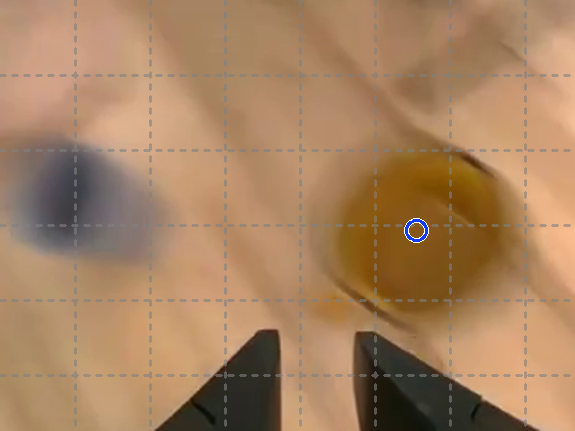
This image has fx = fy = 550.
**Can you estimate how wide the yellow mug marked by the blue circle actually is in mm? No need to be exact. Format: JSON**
{"value_mm": 135}

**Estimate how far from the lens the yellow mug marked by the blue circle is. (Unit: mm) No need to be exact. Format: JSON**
{"value_mm": 418}

